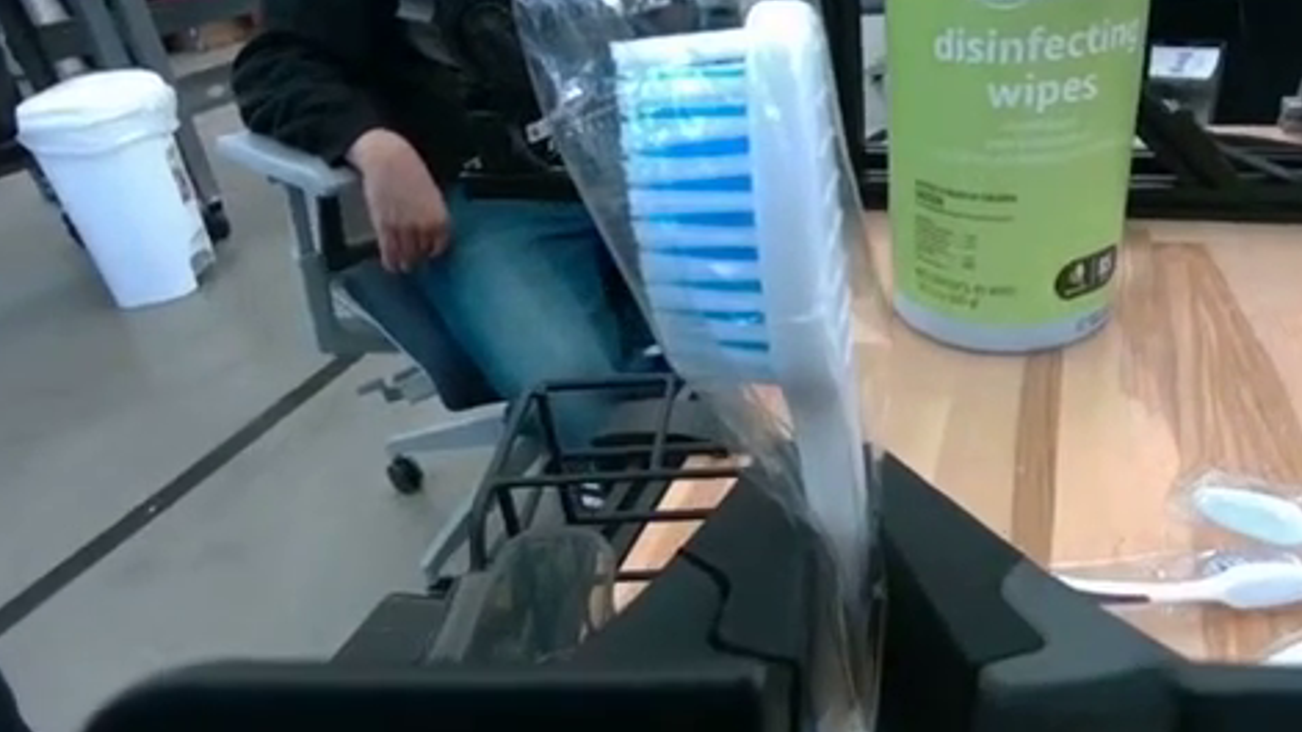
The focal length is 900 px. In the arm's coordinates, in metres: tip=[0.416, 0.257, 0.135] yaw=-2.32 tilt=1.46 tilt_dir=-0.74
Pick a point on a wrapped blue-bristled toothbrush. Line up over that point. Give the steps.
Wrapped blue-bristled toothbrush: pixel (739, 214)
Spot straight below the gripper: below the image
Offset right in the image ~ -0.006 m
Offset up in the image ~ -0.017 m, after correcting for the viewing angle (in raw pixels, the point is above the landing spot)
Image right, in the arm's axes = (cos(yaw), sin(yaw)) = (cos(-2.32), sin(-2.32)) = (-0.681, -0.732)
Image up, in the arm's axes = (-sin(yaw), cos(yaw)) = (0.732, -0.681)
Move = offset right * image right + offset up * image up = -0.006 * (-0.681, -0.732) + (-0.017) * (0.732, -0.681) = (-0.008, 0.016) m
Target = tip + move = (0.416, 0.257) + (-0.008, 0.016) = (0.408, 0.273) m
Distance to move = sqrt((-0.008)**2 + 0.016**2) = 0.018 m
Lined up already (within 0.02 m)? 0.018 < 0.02, so yes
